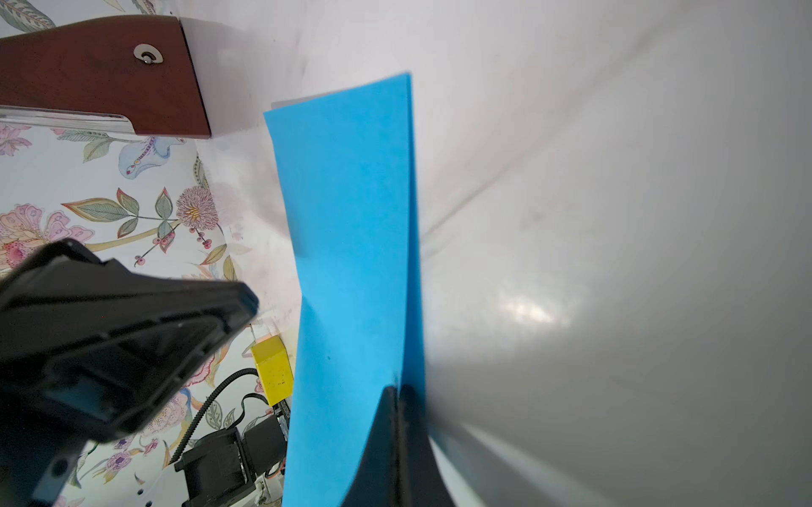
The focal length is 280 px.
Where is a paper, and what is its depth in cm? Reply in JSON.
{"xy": [351, 220], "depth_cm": 9.0}
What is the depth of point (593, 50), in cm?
3.3
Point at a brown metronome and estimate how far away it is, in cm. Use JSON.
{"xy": [100, 74], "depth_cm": 26.0}
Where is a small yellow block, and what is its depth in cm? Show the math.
Pixel: (272, 369)
Edges: (265, 339), (283, 399)
Size in pixels = √((283 - 265)² + (399 - 339)²) = 63 px
True size ≈ 6.4 cm
Distance from the camera = focal length × true size / size in pixels = 280 × 6.4 / 63 = 28.4 cm
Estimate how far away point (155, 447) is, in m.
0.64
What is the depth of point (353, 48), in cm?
6.7
